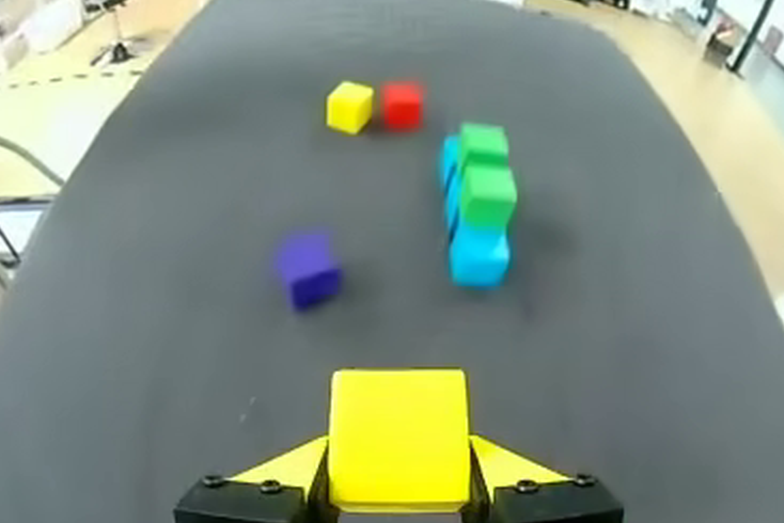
In the real world, how wide is the yellow cube? [mm] 30 mm or so.
please estimate depth for the yellow cube
[mm] 90 mm from the camera.
